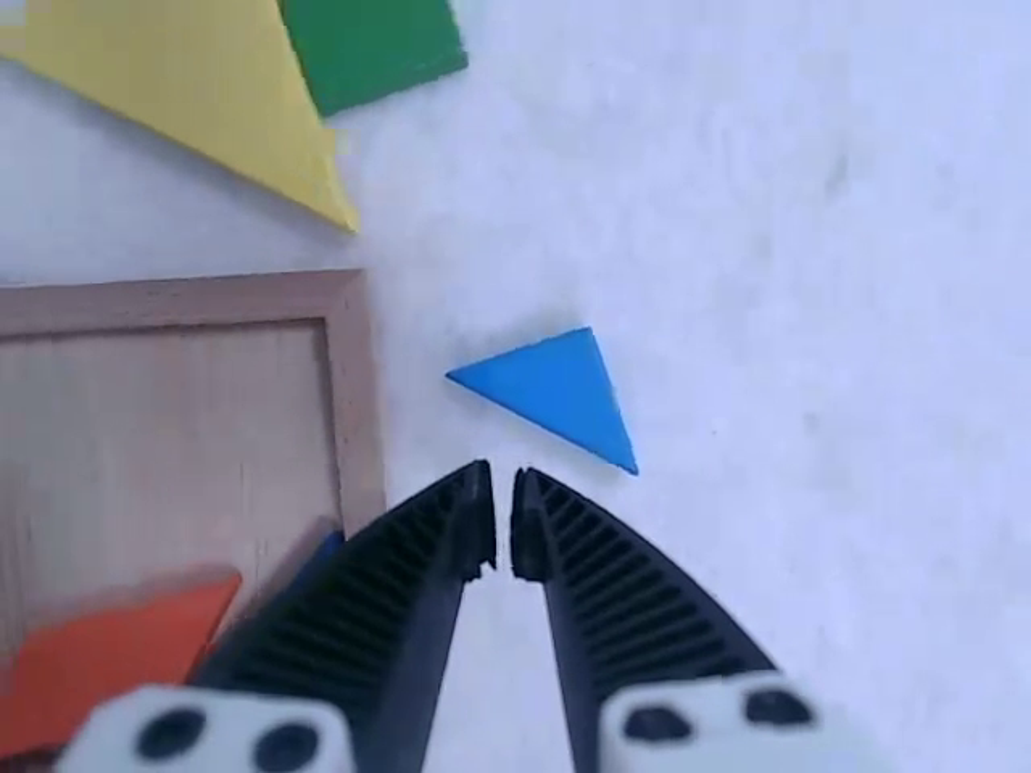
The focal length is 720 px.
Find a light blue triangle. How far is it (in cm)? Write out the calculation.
Location: (556, 395)
Opposite edges: (540, 428), (591, 329)
Size in the image = sqrt((591 - 540)^2 + (428 - 329)^2) = 111 px
Physical size: about 2.5 cm
Distance from the camera = focal length * physical size / size in the image = 720 * 2.5 / 111 = 16.2 cm
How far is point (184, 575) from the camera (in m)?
0.169
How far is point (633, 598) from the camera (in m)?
0.097
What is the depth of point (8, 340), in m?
0.166
